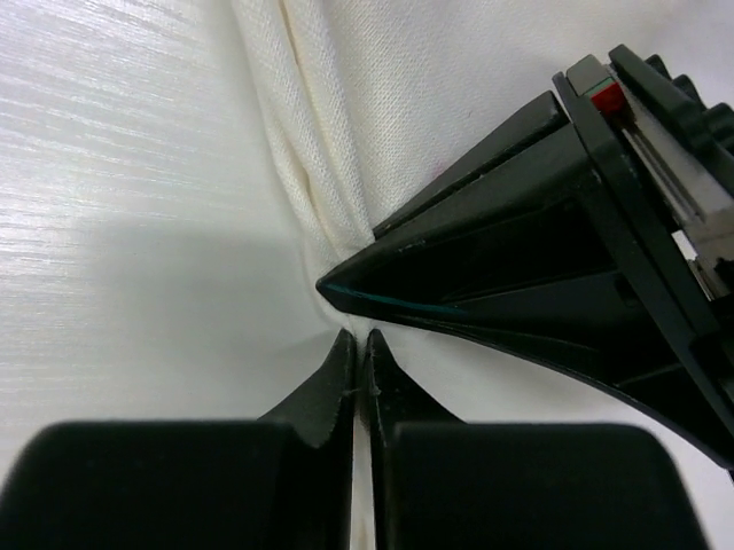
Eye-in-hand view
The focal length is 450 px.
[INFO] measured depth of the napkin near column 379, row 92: 127 mm
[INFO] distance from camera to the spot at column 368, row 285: 128 mm
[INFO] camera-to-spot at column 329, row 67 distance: 117 mm
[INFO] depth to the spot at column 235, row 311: 132 mm
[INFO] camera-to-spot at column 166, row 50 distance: 107 mm
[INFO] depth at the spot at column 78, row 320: 115 mm
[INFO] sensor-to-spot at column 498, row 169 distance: 105 mm
